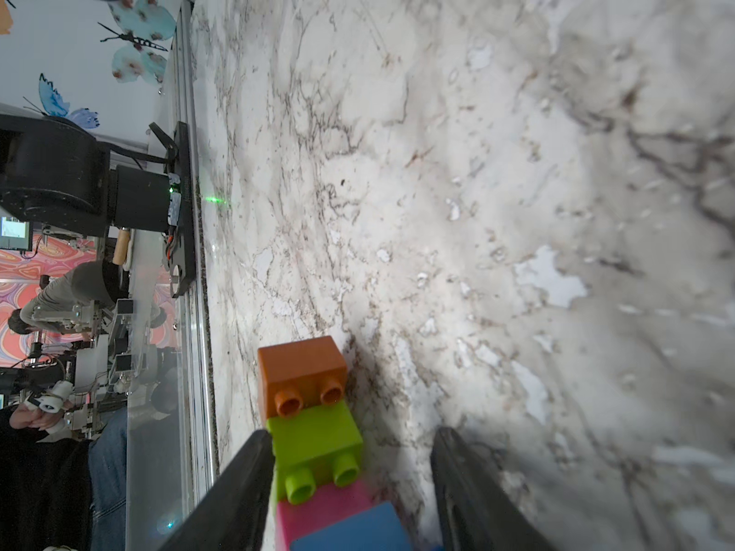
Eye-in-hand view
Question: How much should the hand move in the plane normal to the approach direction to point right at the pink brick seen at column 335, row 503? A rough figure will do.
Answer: Left by 0 centimeters, down by 2 centimeters

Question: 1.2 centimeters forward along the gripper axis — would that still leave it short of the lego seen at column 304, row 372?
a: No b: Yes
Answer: b

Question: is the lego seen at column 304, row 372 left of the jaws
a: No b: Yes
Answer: b

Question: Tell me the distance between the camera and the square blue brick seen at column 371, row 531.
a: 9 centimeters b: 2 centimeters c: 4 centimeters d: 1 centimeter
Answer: a

